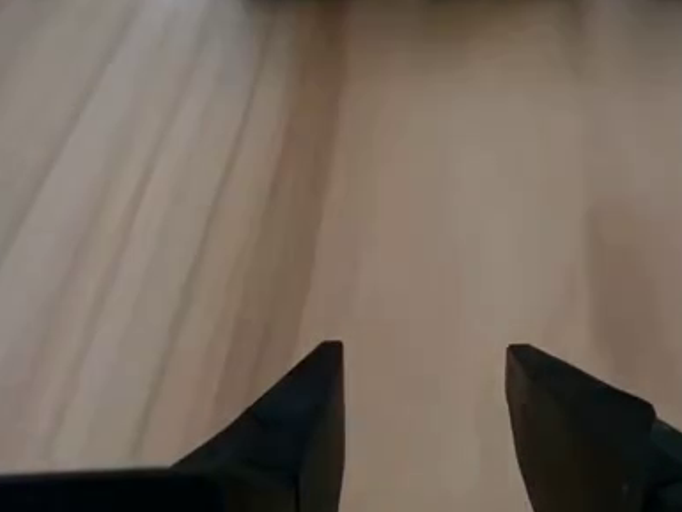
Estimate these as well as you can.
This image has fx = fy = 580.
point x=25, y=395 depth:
23.1 centimeters
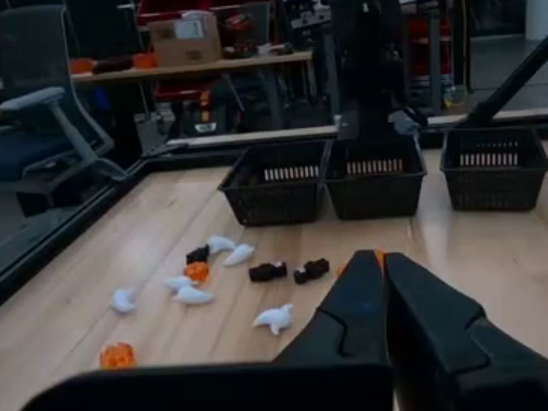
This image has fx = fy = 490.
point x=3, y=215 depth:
334.1 centimeters
